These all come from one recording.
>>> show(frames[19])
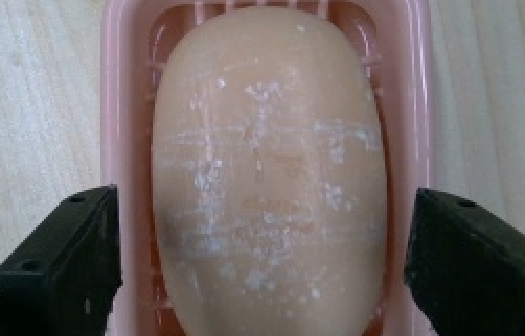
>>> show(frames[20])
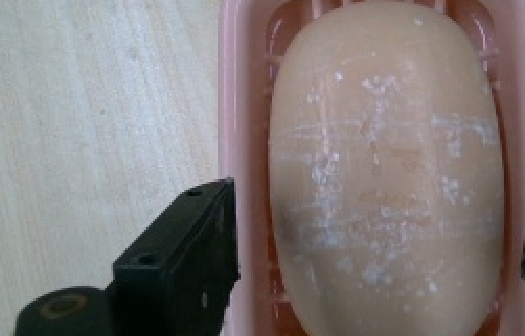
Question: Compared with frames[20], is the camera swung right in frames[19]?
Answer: yes

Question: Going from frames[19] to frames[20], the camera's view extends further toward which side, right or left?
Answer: left

